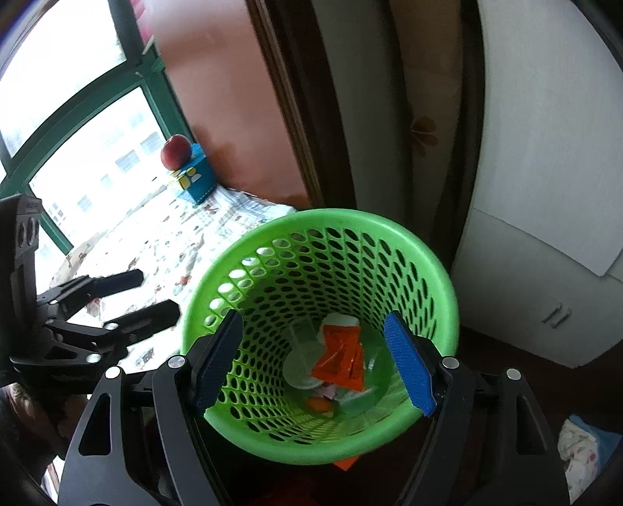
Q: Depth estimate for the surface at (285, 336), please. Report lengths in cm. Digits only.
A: 40
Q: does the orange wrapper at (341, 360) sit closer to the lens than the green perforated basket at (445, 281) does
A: no
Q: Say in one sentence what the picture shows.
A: The picture shows a black gripper in front of a green perforated basket with a few discarded-looking items inside, near a bright window with a patterned cloth beside it.
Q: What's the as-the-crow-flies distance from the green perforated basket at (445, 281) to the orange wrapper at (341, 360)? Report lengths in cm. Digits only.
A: 21
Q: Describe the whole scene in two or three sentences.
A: A round green perforated basket holding an orange-red wrapper and some pale or clear items sits in front of black gripper jaws, one with a blue pad. To the left, a red apple-like object rests on a blue box on a patterned cloth beside a green-framed window. White cabinet-like panels stand on the right over a dark floor.
